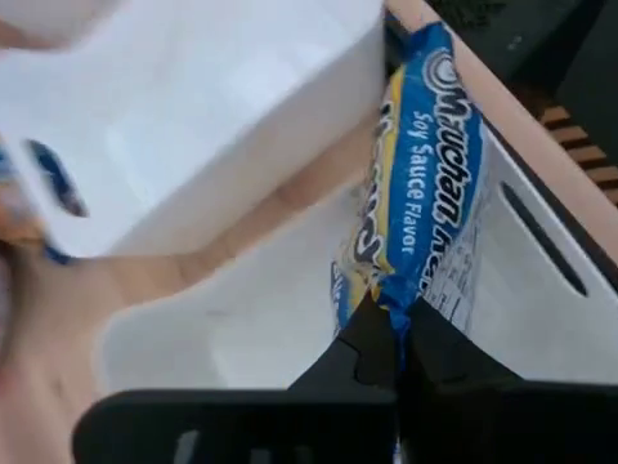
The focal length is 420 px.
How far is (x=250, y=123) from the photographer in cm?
19.3

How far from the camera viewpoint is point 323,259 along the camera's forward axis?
0.253 meters

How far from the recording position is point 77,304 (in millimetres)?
299

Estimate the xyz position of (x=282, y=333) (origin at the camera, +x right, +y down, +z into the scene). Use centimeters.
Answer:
(-1.5, 6.1, 25.3)

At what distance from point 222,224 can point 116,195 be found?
0.255ft

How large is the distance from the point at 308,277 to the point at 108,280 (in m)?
0.142

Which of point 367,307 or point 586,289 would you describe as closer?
point 367,307

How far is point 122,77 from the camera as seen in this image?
0.882ft

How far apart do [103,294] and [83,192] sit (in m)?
0.076

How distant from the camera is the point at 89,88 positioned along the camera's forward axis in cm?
26.2

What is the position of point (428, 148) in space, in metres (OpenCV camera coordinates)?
(0.030, -0.021, 0.103)

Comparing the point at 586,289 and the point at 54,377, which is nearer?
the point at 586,289

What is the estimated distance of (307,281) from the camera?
254 millimetres

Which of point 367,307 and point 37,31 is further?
point 37,31

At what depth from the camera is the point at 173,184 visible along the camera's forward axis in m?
0.201

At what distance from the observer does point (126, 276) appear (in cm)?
29.2

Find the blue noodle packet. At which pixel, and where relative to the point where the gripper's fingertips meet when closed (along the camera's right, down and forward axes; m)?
[422,181], offset (0.008, -0.032, -0.007)

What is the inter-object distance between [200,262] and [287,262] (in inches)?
2.37
